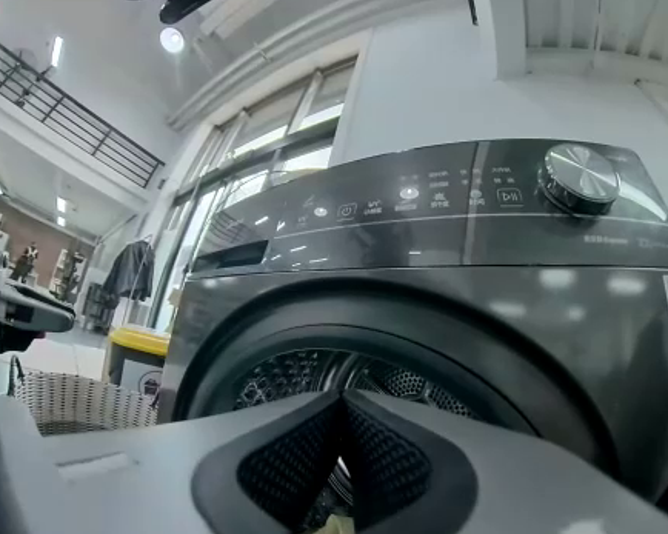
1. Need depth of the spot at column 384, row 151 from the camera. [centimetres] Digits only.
131
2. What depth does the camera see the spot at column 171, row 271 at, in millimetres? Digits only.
2814
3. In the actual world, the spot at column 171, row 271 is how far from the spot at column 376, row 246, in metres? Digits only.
3.45
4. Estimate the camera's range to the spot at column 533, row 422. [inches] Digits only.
3
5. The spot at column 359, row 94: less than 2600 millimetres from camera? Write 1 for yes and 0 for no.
1
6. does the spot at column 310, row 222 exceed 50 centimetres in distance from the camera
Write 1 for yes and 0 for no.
0
